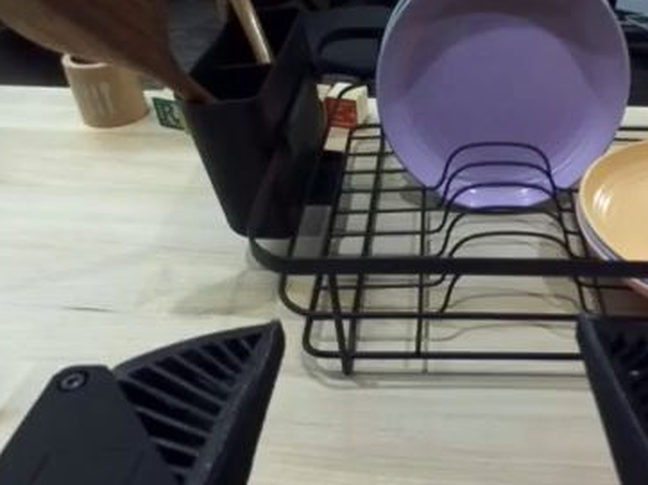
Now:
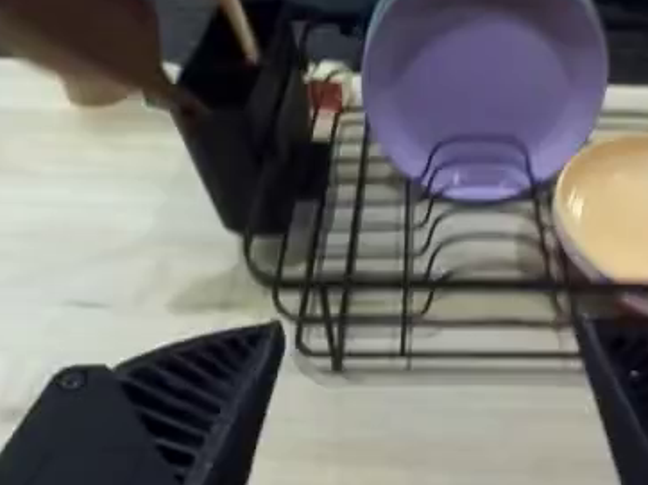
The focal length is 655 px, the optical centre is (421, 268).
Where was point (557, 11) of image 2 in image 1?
[576, 10]
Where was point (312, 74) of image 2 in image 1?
[327, 92]
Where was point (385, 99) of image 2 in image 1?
[400, 103]
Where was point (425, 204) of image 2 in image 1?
[441, 212]
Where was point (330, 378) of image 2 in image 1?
[339, 381]
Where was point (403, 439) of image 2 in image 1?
[419, 444]
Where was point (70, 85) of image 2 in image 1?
[86, 107]
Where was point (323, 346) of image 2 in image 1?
[332, 347]
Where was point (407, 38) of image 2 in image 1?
[422, 40]
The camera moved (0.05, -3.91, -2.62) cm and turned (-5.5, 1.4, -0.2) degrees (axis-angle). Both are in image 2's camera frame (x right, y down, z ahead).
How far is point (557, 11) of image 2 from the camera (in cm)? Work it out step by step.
In image 1: (576, 10)
Lens distortion: small
Corrected for the turn = (576, 10) rotated by (5.5, -1.4, 0.2) degrees = (567, -63)
Shift in y = -63 - 11 = -74 px
Pixels from centre = -63 - 268 = -331 px
Depth = (focal length * move down - pixels from centre * move ahead) / shift = (655 * (-3.91) - (-331) * (-2.62)) / (-74) = (-2561.05 - 867.22) / (-74) = -3428.27 / (-74) = 46.3 cm
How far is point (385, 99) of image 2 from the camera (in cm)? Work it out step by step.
In image 1: (400, 103)
Lens distortion: small
Corrected for the turn = (400, 103) rotated by (5.5, -1.4, 0.2) degrees = (384, 34)
Shift in y = 34 - 99 = -65 px
Pixels from centre = 34 - 268 = -234 px
Depth = (focal length * move down - pixels from centre * move ahead) / shift = (655 * (-3.91) - (-234) * (-2.62)) / (-65) = (-2561.05 - 613.08) / (-65) = -3174.13 / (-65) = 48.8 cm
